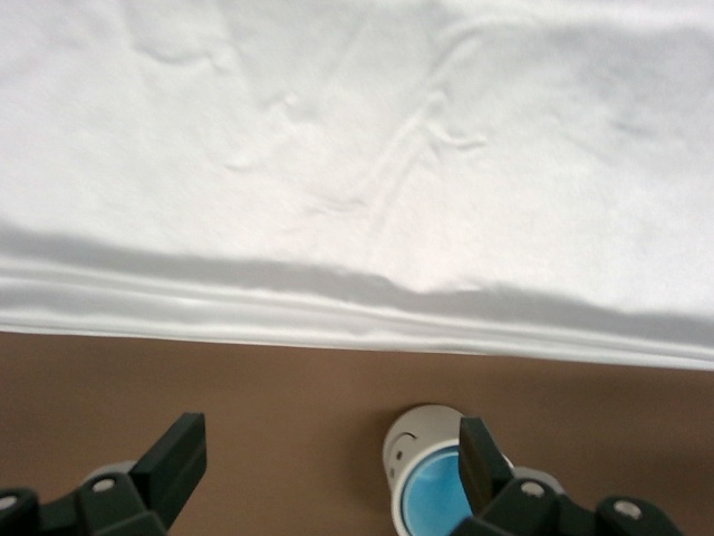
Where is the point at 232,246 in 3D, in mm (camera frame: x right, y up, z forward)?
(-107, 22, 360)

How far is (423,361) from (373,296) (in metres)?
0.074

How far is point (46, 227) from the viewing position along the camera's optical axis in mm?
348

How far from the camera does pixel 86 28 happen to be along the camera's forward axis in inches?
13.70

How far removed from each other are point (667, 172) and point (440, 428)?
30.6cm

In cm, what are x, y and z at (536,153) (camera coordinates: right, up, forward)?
(15.4, 10.5, 37.8)

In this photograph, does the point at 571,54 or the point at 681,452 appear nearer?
the point at 571,54

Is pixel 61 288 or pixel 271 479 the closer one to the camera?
pixel 61 288

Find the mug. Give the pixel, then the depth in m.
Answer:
[415,439], 0.332 m

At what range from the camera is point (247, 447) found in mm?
375

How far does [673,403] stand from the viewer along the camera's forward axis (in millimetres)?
397

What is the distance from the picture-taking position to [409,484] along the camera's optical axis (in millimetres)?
300

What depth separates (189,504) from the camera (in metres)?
0.374

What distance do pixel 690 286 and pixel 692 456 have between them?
16.0 centimetres

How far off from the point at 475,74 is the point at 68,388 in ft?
1.436

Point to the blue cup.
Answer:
(438, 505)

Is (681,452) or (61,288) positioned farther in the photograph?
(681,452)

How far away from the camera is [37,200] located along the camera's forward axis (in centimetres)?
34.8

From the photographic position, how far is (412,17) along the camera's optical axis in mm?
365
